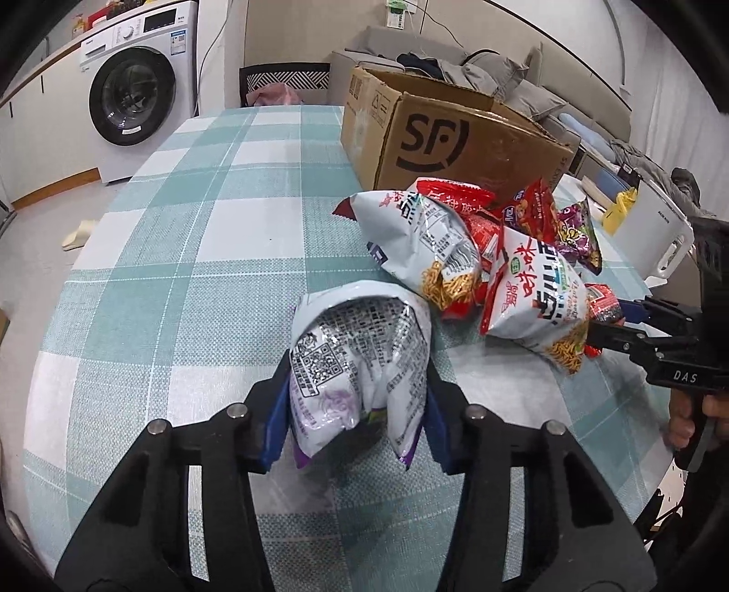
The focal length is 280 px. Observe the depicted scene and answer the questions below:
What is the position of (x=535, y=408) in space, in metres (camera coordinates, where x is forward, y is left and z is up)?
(0.162, -0.131, -0.090)

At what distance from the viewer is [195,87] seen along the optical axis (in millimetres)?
1120

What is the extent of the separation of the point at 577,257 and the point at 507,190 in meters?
0.111

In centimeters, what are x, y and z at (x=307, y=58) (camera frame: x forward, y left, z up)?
(165.8, 39.1, 179.4)

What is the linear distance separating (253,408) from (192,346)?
11.0 cm

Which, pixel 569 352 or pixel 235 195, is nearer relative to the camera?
pixel 569 352

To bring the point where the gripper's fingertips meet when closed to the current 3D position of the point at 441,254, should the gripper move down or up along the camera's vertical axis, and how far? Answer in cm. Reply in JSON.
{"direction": "up", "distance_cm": 5.3}

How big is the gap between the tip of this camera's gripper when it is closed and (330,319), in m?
0.027

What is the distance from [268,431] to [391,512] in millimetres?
100

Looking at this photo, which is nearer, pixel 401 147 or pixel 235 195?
pixel 401 147

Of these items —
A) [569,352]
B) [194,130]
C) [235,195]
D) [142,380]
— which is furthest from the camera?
[194,130]

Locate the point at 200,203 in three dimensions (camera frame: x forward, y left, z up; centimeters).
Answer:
(25.7, 16.7, 8.7)

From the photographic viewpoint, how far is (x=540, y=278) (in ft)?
0.499

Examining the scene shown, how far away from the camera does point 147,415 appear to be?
4.82 inches

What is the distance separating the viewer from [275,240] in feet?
0.772

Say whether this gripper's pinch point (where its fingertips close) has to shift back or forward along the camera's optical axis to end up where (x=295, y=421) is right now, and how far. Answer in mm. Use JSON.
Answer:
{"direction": "back", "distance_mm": 30}

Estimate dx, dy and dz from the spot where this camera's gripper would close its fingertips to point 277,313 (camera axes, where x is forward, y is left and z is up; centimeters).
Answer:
(5.8, 5.5, 1.6)

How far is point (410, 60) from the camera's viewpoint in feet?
4.257

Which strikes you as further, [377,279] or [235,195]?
[235,195]

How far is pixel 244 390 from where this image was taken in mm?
149

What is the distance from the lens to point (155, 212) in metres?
0.241

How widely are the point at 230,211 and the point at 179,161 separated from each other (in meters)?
0.180

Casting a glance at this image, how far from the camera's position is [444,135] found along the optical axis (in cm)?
21.9

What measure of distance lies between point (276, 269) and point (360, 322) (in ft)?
0.394

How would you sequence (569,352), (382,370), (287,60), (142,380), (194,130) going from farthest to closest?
(287,60), (194,130), (569,352), (142,380), (382,370)

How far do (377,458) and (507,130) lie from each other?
0.294m

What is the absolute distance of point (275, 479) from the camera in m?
0.118
